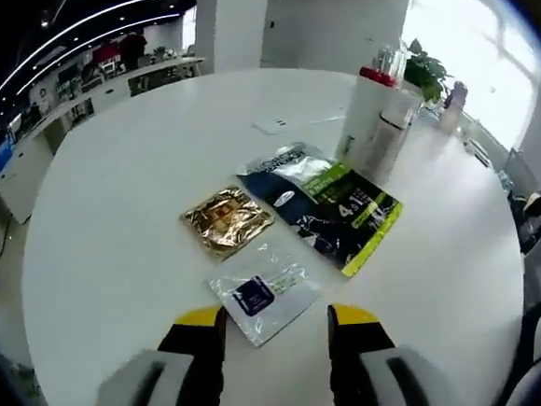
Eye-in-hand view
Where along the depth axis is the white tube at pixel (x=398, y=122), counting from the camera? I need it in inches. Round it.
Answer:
Roughly 6 in
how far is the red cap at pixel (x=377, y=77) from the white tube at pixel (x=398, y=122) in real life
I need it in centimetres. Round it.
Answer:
Roughly 5 cm
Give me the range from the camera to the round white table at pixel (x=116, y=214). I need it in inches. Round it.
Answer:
Roughly 6 in
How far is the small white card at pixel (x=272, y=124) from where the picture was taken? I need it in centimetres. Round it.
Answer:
Roughly 31 cm
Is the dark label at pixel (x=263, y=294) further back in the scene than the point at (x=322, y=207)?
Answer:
No
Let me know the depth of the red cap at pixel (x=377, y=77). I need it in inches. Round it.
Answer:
Roughly 6 in
